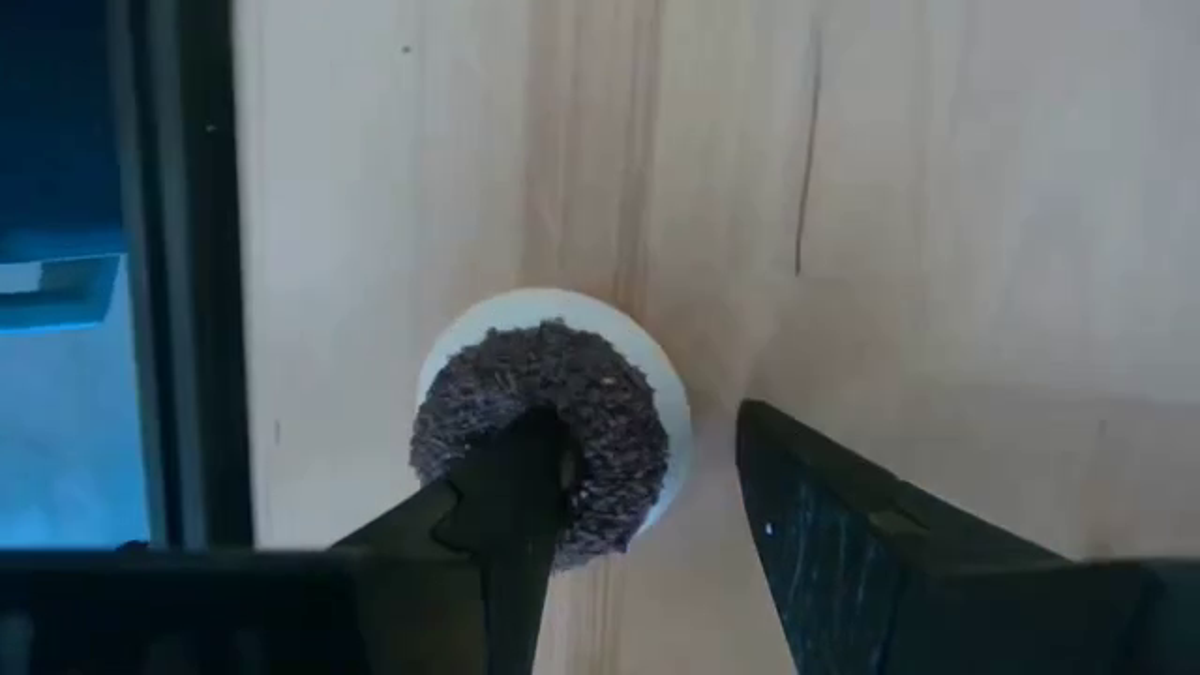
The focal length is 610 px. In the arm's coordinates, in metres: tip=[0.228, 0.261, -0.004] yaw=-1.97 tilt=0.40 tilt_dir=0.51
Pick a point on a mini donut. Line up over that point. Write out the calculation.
Mini donut: pixel (621, 422)
Spot straight below the gripper: (663, 440)
Offset right in the picture ≈ -0.005 m
Offset up in the picture ≈ 0.006 m
Picture right, in the arm's axes = (cos(yaw), sin(yaw)) = (cos(-1.97), sin(-1.97)) = (-0.389, -0.921)
Picture up, in the arm's axes = (-sin(yaw), cos(yaw)) = (0.921, -0.389)
Move = offset right × picture right + offset up × picture up = -0.005 × (-0.389, -0.921) + 0.006 × (0.921, -0.389) = (0.007, 0.002) m
Target = tip + move = (0.228, 0.261) + (0.007, 0.002) = (0.235, 0.263) m
Distance to move = √(0.007² + 0.002²) = 0.007 m
Lined up to begin with (within 0.02 m)? 0.007 < 0.02, so yes
